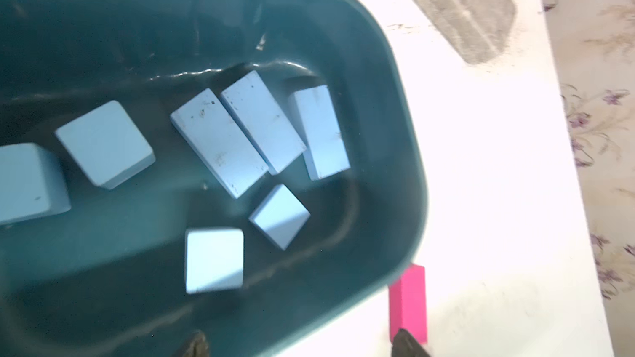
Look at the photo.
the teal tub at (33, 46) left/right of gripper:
left
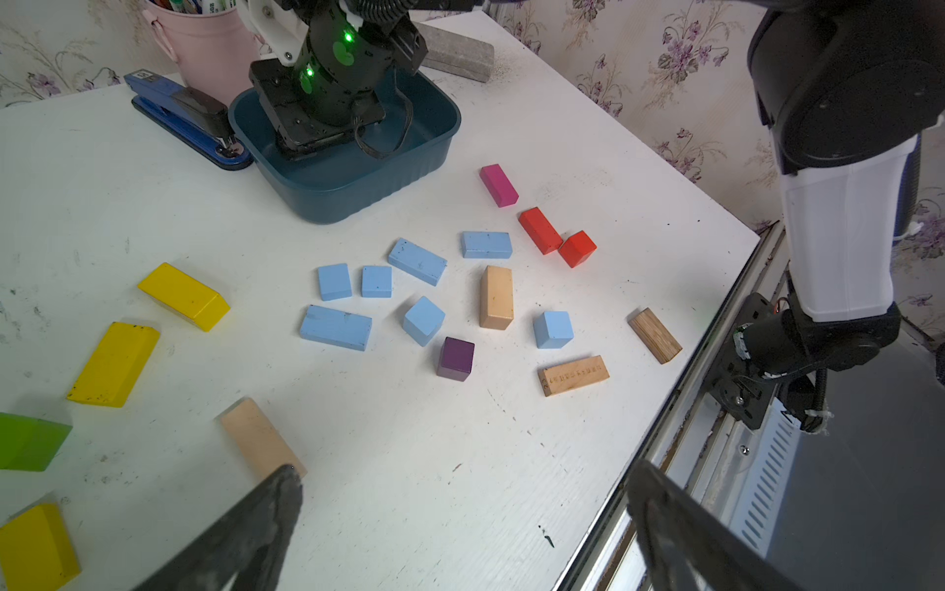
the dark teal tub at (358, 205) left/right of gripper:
left
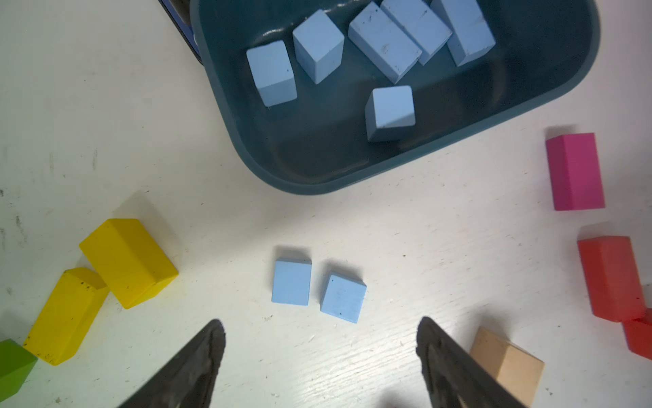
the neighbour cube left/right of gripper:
right
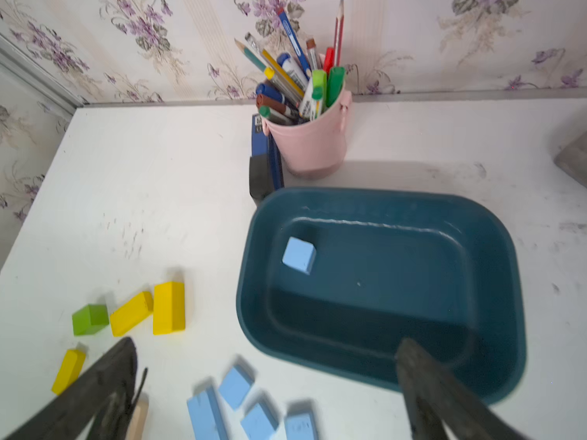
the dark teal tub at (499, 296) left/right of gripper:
right
